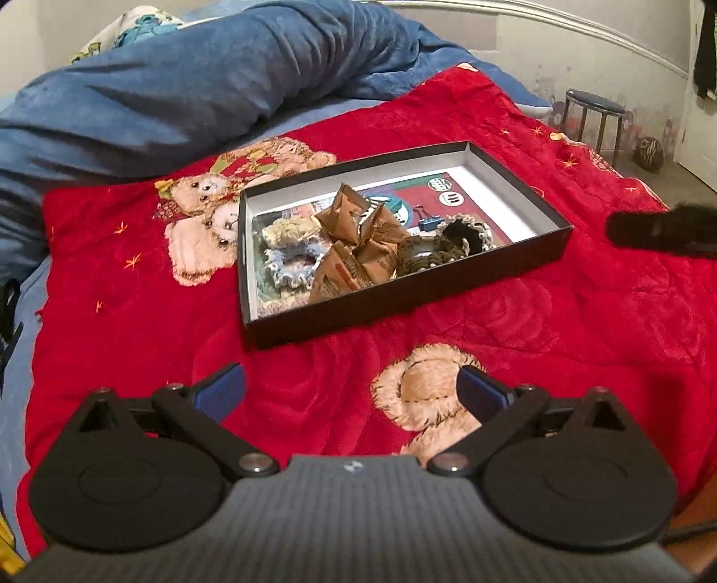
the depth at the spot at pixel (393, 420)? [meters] The spot at pixel (393, 420) sits about 0.217 meters away.
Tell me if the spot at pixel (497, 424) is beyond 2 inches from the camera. Yes
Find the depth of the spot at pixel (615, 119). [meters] 1.110 meters.
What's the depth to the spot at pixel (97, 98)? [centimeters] Depth: 39.1 centimeters.
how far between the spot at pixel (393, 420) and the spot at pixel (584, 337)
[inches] 7.1 inches or so.
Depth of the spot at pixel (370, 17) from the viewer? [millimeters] 618 millimeters or so.
